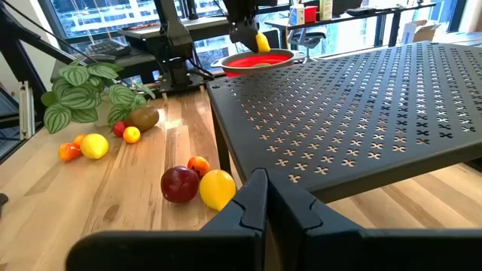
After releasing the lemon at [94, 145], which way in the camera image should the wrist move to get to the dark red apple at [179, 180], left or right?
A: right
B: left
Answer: A
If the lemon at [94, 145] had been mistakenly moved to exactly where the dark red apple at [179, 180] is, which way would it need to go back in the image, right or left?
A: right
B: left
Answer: B
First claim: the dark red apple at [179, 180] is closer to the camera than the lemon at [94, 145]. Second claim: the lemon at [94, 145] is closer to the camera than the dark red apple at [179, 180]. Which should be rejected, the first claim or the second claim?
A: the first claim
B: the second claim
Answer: B
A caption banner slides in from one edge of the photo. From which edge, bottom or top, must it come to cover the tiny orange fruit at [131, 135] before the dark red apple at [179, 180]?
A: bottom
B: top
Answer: B
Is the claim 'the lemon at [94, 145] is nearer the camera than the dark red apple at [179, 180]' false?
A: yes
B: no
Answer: A
